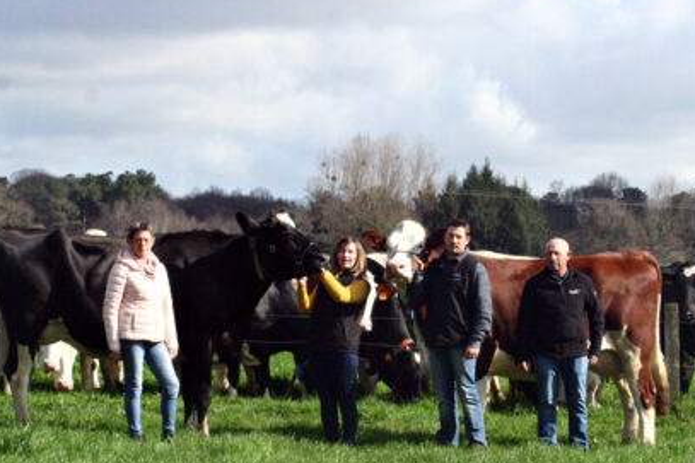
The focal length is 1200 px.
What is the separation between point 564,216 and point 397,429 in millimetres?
59904

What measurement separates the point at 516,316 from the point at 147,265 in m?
3.84

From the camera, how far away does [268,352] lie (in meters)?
17.1

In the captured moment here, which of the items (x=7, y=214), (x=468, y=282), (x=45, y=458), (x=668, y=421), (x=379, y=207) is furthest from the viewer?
(x=7, y=214)

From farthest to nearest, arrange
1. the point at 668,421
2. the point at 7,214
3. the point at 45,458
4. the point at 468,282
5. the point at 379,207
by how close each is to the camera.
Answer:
the point at 7,214 > the point at 379,207 > the point at 668,421 > the point at 468,282 > the point at 45,458

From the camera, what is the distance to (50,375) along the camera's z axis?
17336mm

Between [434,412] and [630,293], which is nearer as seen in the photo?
[630,293]

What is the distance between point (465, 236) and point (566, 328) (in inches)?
50.8

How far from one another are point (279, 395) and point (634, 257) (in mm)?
6512

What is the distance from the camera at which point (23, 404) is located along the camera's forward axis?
1183 cm

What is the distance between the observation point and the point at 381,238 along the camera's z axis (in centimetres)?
1325

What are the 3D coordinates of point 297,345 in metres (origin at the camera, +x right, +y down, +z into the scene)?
(-0.71, 1.65, 17.21)

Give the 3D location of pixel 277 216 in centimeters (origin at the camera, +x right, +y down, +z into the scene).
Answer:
(-70, -15, 1206)

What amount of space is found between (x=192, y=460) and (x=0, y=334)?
12.0 feet

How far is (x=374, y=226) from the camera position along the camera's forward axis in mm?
54167

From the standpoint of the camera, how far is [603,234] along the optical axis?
62.5 m

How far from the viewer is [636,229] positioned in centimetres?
6184

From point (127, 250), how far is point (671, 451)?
5280 mm

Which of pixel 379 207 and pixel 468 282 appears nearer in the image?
pixel 468 282

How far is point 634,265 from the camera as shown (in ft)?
40.2

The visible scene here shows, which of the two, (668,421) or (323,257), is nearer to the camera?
(323,257)

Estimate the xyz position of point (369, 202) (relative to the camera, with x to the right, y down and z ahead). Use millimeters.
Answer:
(1110, -1444, 59672)

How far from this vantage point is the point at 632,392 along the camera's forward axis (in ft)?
39.3
